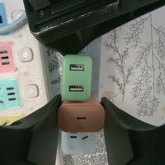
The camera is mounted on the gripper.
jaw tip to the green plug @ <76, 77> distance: 42 mm
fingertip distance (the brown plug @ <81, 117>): 32 mm
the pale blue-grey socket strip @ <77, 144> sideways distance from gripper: left 5 mm
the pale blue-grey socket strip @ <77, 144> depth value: 166 mm
